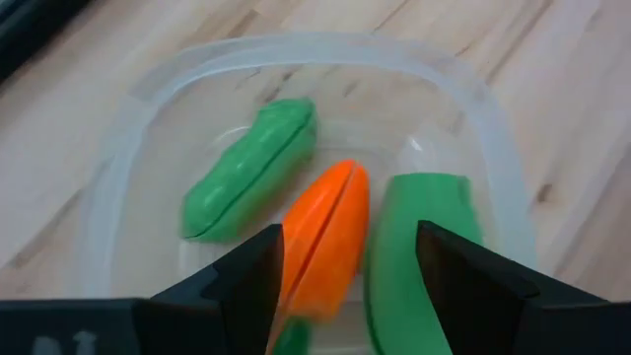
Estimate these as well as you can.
1. Which horizontal and vertical shift centers the end effector on the tupperware at (463, 89)?
Right by 7 cm, then up by 4 cm.
2. How far forward must the end effector still travel before its fingertips draw even with the tupperware at (463, 89)?
9 cm.
3. how much further does the gripper need to advance to be level with the orange carrot at (330, 232)
1 cm.
